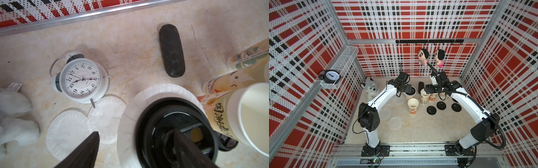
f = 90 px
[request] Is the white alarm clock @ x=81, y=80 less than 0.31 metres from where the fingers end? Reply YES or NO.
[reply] YES
